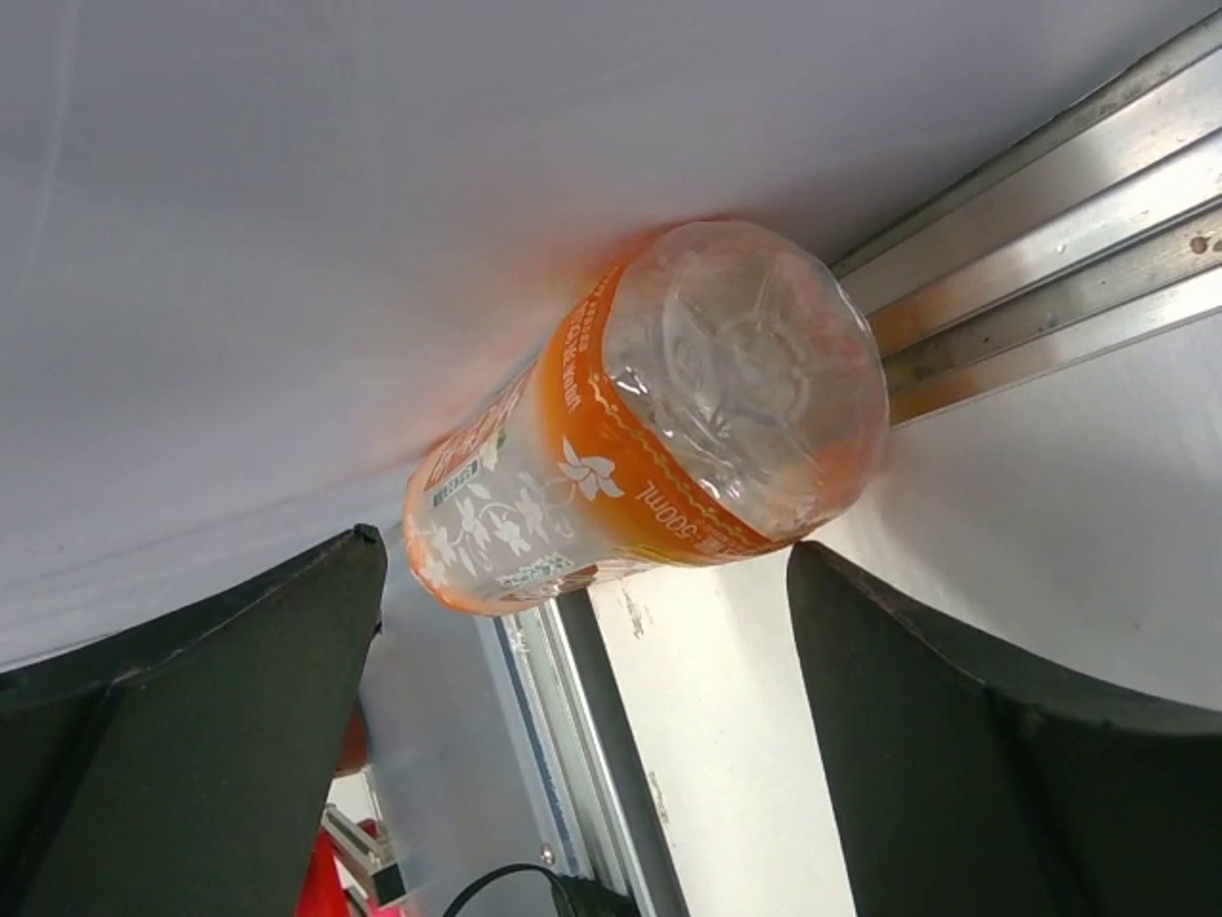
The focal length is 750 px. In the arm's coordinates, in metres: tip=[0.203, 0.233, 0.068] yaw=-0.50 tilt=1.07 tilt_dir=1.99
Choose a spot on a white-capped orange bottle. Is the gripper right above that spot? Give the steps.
White-capped orange bottle: at (697, 419)
Where the gripper would land: (605, 547)
Error right in the picture: about 0.021 m
Error up in the picture: about 0.031 m
Picture right, in the arm's axes = (cos(yaw), sin(yaw)) = (cos(-0.50), sin(-0.50)) = (0.878, -0.479)
Picture up, in the arm's axes = (-sin(yaw), cos(yaw)) = (0.479, 0.878)
Move = error right * picture right + error up * picture up = 0.021 * (0.878, -0.479) + 0.031 * (0.479, 0.878) = (0.033, 0.017) m
Goal = tip + move = (0.203, 0.233) + (0.033, 0.017) = (0.236, 0.250) m
Length of the move = sqrt(0.033^2 + 0.017^2) = 0.037 m
Lined up (within 0.02 m)? 0.037 >= 0.02, so no
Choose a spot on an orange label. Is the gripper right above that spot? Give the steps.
Orange label: at (659, 514)
Where the gripper would land: (605, 547)
Error right in the picture: about 0.016 m
Error up in the picture: about 0.012 m
Picture right, in the arm's axes = (cos(yaw), sin(yaw)) = (cos(-0.50), sin(-0.50)) = (0.878, -0.479)
Picture up, in the arm's axes = (-sin(yaw), cos(yaw)) = (0.479, 0.878)
Move = error right * picture right + error up * picture up = 0.016 * (0.878, -0.479) + 0.012 * (0.479, 0.878) = (0.020, 0.003) m
Goal = tip + move = (0.203, 0.233) + (0.020, 0.003) = (0.223, 0.236) m
Length of the move = sqrt(0.020^2 + 0.003^2) = 0.02022 m
Lined up (within 0.02 m)? 0.02022 >= 0.02, so no
